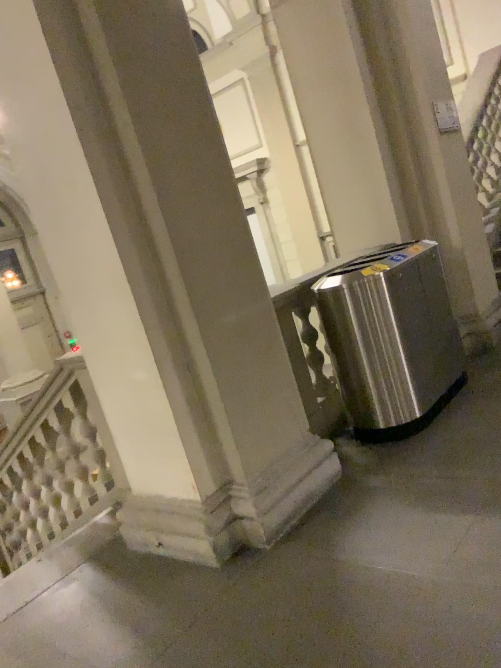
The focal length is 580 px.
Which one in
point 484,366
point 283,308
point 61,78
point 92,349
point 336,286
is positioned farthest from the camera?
point 484,366

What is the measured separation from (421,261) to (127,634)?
103 inches

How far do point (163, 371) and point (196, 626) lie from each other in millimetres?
1044

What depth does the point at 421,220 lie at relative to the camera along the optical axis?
4612 millimetres

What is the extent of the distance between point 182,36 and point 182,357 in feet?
5.06

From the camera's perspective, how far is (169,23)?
272cm

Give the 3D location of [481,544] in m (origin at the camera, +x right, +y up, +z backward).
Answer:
(0.88, -0.80, -2.23)

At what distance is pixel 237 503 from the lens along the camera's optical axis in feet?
8.97

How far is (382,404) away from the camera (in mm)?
3372

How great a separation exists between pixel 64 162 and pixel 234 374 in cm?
122

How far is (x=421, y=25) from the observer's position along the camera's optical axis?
4487mm

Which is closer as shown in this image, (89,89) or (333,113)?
(89,89)

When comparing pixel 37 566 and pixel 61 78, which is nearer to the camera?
pixel 61 78

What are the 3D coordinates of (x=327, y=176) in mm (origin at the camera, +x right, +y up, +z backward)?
(634, 1285, -4772)

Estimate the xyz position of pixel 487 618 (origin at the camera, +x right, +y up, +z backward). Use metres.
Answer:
(0.75, -0.90, -1.86)

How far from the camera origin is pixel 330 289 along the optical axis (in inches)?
130

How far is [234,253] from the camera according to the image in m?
2.89

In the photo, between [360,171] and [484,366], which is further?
[360,171]

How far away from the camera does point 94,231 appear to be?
2.58 meters

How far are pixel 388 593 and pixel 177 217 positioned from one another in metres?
1.76

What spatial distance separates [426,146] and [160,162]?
271cm

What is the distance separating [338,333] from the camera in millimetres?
3398

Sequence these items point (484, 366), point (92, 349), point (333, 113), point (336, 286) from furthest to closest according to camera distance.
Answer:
point (333, 113)
point (484, 366)
point (336, 286)
point (92, 349)
